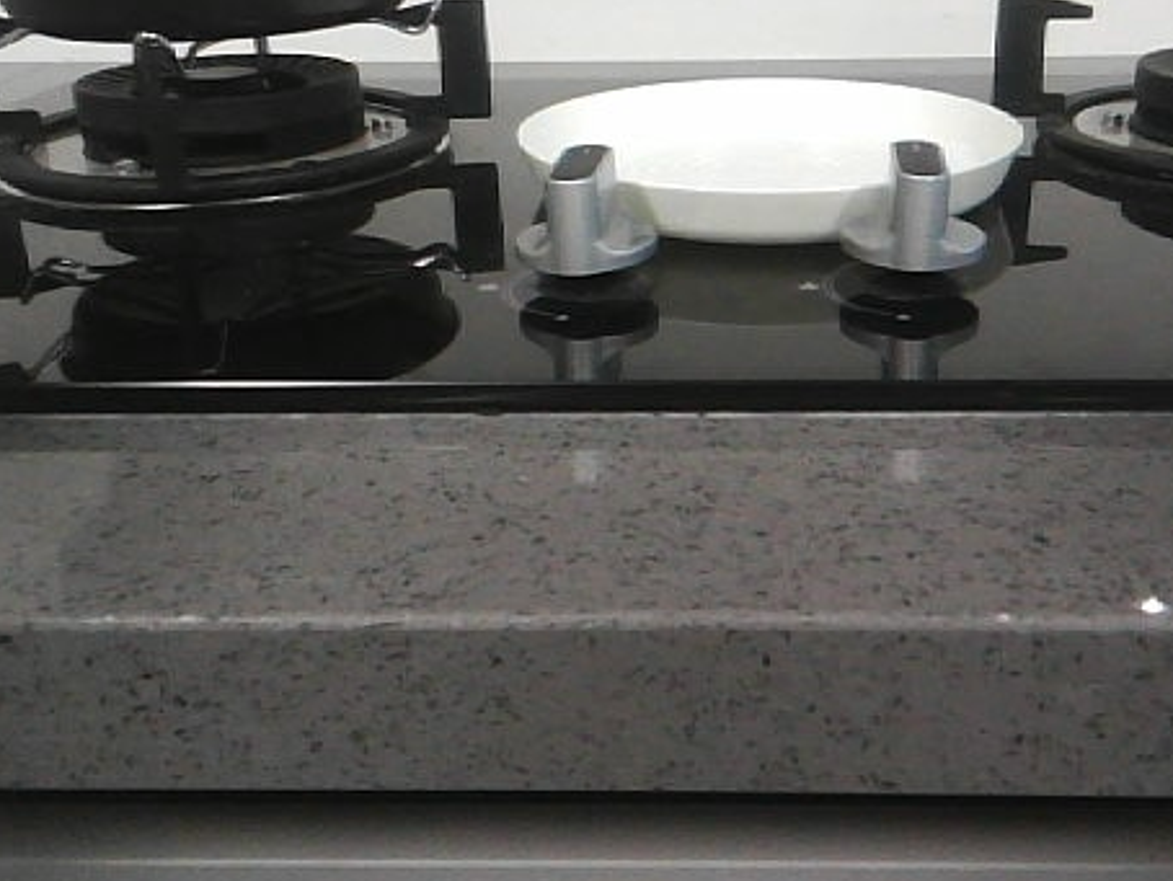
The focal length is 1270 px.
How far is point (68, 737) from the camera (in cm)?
24.3
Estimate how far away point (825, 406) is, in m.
0.310
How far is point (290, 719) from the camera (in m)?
0.242
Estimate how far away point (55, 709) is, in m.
0.240
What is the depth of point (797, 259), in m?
0.400
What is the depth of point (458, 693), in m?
0.239
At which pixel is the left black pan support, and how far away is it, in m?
(406, 169), 0.493 m
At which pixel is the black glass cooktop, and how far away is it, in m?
(484, 285), 0.842 m
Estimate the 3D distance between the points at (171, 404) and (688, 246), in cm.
16.3
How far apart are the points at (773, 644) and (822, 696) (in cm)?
1.5
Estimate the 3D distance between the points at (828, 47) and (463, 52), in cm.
31.5
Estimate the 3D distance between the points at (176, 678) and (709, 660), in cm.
10.0
